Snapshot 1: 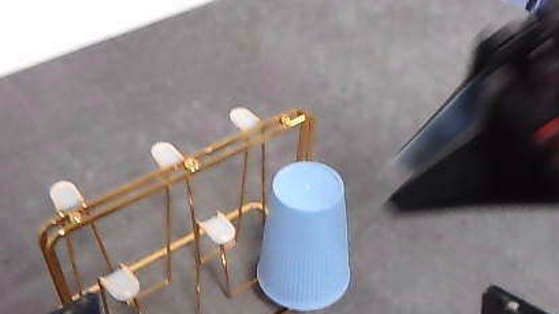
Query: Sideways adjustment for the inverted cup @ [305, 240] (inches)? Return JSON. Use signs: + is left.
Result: {"left_in": -0.4}
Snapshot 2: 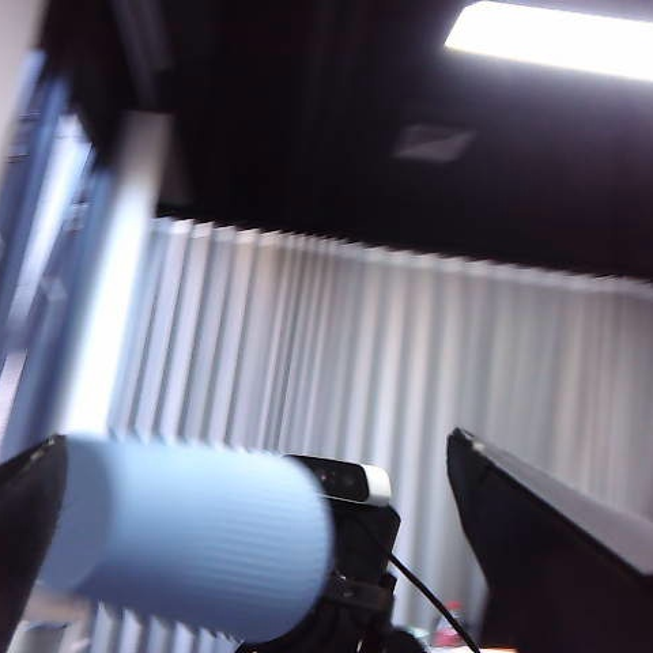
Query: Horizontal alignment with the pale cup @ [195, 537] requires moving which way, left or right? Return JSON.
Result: {"result": "left"}
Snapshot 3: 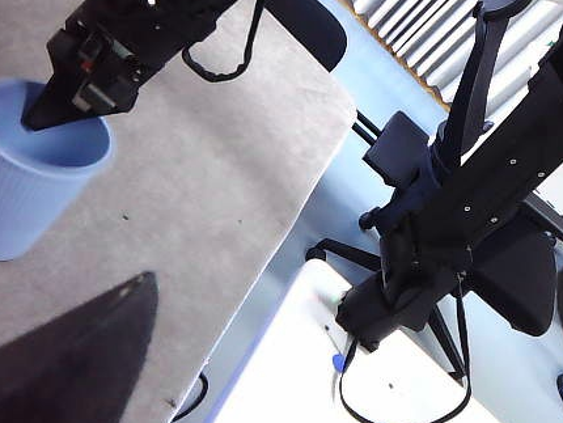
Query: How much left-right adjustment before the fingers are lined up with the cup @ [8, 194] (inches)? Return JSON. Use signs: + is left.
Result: {"left_in": 8.3}
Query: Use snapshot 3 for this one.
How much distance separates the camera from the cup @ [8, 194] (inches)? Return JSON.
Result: {"result_in": 14.1}
